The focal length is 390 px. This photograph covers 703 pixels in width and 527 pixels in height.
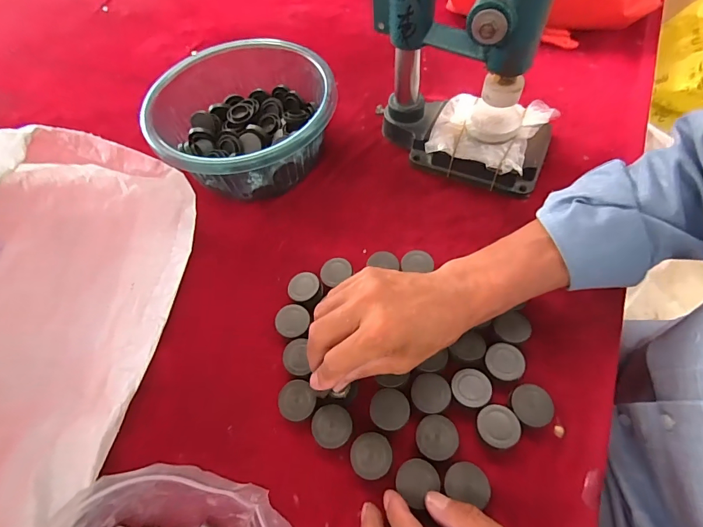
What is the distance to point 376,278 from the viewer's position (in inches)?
11.72

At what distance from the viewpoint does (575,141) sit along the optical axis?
48.5cm

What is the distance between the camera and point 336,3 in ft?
2.29

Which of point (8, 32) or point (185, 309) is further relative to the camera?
point (8, 32)

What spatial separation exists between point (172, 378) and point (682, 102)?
1.20m

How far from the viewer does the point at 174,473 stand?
27.5 cm

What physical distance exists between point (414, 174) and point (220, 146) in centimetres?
24.1

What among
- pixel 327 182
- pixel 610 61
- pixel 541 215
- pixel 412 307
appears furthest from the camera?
pixel 610 61

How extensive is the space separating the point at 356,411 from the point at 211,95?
1.423 ft

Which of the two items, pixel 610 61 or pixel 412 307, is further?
pixel 610 61

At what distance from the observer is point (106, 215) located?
0.47 metres

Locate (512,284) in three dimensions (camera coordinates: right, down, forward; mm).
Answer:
(125, 16, 305)

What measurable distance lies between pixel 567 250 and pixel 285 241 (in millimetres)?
273

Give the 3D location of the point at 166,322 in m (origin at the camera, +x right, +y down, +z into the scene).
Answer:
(-0.184, 0.058, 0.389)

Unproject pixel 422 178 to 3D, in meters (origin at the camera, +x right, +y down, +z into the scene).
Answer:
(0.086, -0.103, 0.474)

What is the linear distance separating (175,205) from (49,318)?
17.4 cm

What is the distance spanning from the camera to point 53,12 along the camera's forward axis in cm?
76.8

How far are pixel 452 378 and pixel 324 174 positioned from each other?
0.28m

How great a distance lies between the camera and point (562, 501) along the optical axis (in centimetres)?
29.2

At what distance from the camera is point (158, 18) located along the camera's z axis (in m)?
0.71

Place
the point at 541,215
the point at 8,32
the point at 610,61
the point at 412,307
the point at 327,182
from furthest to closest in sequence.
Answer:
the point at 8,32
the point at 610,61
the point at 327,182
the point at 541,215
the point at 412,307

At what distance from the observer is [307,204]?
461 millimetres
